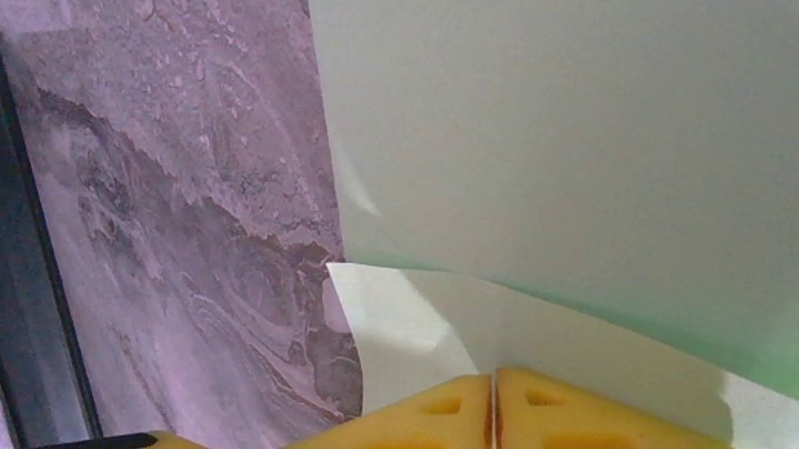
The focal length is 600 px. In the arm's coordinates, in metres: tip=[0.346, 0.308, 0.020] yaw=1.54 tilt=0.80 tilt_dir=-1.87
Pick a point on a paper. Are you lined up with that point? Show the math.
Paper: pixel (427, 329)
Where the gripper would land if lowered straight down: (506, 393)
Gap right in the image ≈ -0.018 m
Gap up in the image ≈ 0.005 m
Image right, in the arm's axes = (cos(yaw), sin(yaw)) = (cos(1.54), sin(1.54)) = (0.031, 1.000)
Image up, in the arm's axes = (-sin(yaw), cos(yaw)) = (-1.000, 0.031)
Move = gap right * image right + gap up * image up = -0.018 * (0.031, 1.000) + 0.005 * (-1.000, 0.031) = (-0.006, -0.018) m
Goal = tip + move = (0.346, 0.308) + (-0.006, -0.018) = (0.340, 0.290) m
Distance to move = sqrt((-0.006)^2 + (-0.018)^2) = 0.019 m
Lined up (within 0.02 m)? 0.019 < 0.02, so yes
